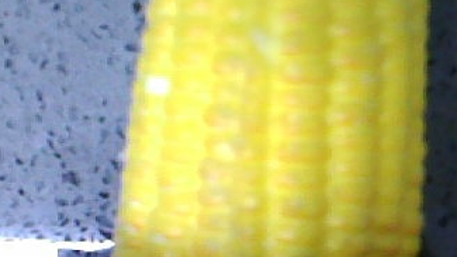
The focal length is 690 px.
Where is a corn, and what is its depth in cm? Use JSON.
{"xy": [267, 232], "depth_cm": 9.1}
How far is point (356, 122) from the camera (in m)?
0.10
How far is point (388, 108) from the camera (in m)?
0.10
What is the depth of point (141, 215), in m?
0.10
